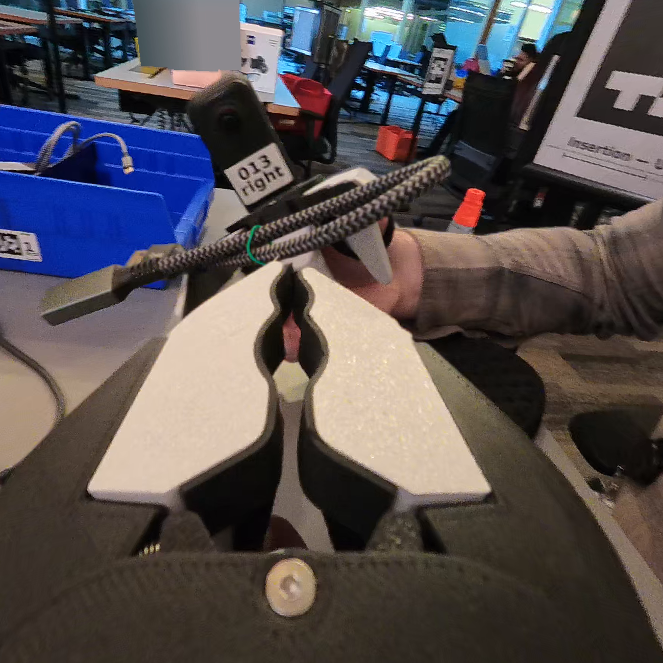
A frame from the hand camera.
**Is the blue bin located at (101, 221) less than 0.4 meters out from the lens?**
yes

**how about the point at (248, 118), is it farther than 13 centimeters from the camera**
yes

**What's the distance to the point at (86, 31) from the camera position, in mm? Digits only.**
4331

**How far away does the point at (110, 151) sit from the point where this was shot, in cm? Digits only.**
47.3

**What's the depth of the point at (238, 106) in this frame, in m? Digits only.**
0.244

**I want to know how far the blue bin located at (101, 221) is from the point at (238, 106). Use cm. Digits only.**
17.0

